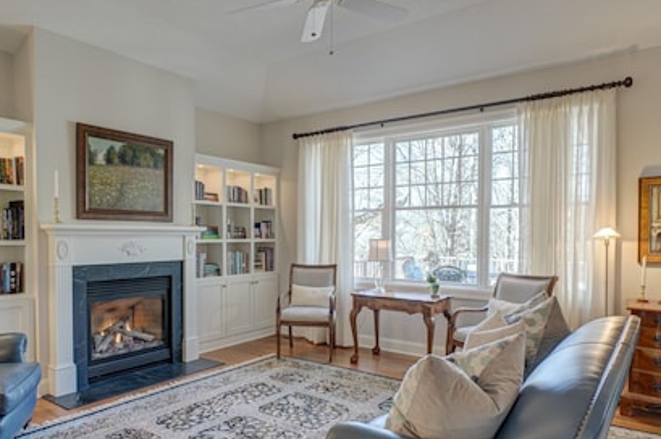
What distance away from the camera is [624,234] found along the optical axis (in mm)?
4140

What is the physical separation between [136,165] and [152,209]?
44 centimetres

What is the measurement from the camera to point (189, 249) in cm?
477

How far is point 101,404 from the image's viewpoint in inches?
133

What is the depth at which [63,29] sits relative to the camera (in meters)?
3.78

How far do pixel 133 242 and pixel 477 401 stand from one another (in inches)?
143

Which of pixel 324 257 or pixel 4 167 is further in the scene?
pixel 324 257

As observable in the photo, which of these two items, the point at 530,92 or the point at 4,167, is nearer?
the point at 4,167

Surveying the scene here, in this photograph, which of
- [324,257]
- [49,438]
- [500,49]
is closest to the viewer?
[49,438]

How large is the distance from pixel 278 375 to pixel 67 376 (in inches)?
70.2

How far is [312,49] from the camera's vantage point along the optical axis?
16.4 feet

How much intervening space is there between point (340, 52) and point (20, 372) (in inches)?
157

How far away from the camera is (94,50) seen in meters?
4.06

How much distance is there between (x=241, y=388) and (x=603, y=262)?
127 inches

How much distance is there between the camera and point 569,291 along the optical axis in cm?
424

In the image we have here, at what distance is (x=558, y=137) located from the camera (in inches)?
173

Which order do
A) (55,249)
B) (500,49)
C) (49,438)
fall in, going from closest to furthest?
(49,438) → (55,249) → (500,49)

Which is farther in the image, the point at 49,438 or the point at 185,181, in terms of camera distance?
the point at 185,181

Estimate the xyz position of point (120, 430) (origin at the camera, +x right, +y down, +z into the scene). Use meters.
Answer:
(-1.39, 1.40, 2.92)

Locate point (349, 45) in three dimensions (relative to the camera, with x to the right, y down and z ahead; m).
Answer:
(0.17, -1.72, 4.88)

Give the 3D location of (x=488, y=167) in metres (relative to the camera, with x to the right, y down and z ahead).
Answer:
(1.56, -0.51, 4.88)

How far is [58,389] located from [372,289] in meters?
3.21

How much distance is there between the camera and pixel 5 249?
374cm
